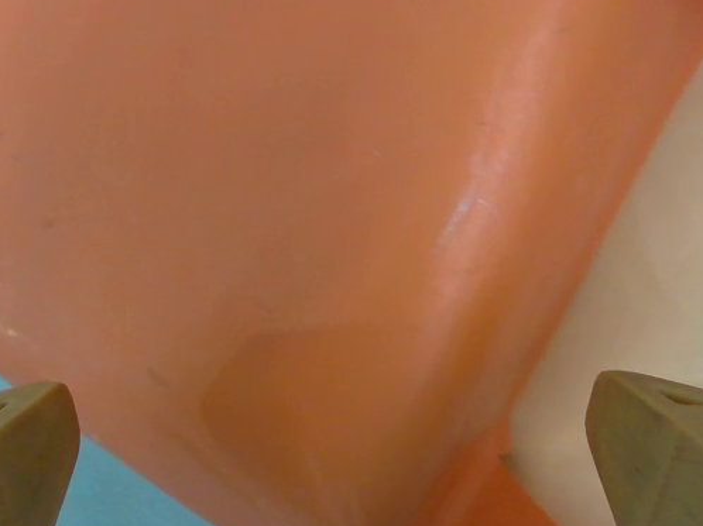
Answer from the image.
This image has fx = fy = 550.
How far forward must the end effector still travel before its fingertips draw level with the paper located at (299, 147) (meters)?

0.021

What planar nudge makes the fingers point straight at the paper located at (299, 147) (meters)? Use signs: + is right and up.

(-0.005, 0.038)

